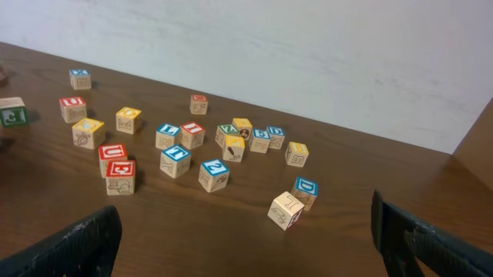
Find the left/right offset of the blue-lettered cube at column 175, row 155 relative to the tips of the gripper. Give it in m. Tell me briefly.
It's 0.09 m to the left.
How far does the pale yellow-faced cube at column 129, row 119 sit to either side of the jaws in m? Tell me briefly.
For the pale yellow-faced cube at column 129, row 119: 0.18 m to the left.
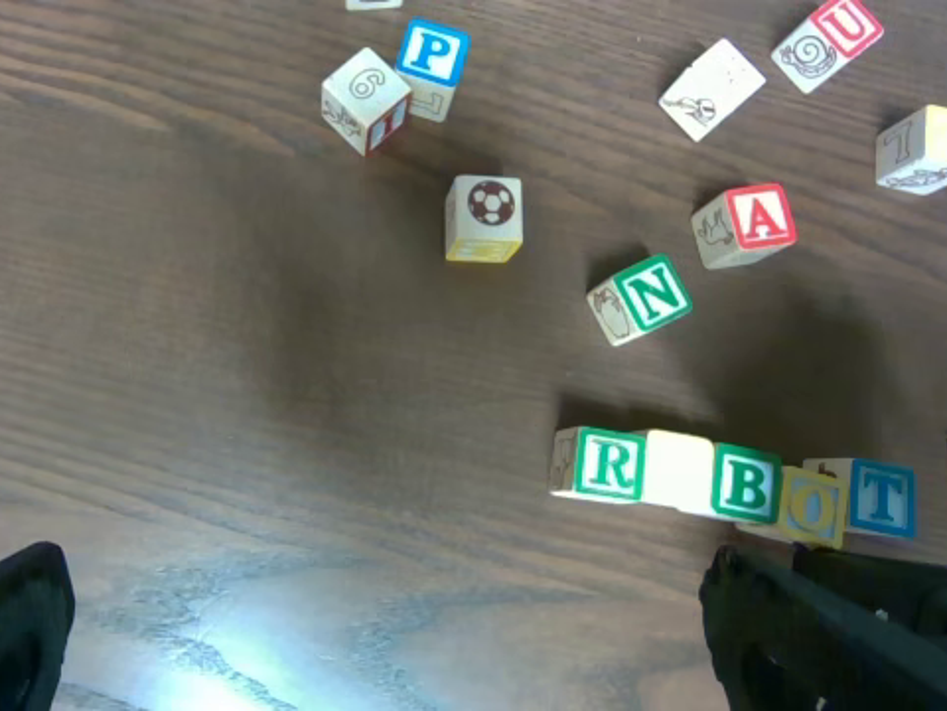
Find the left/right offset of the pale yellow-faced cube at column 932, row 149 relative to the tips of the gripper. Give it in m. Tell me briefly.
It's 0.27 m to the right.
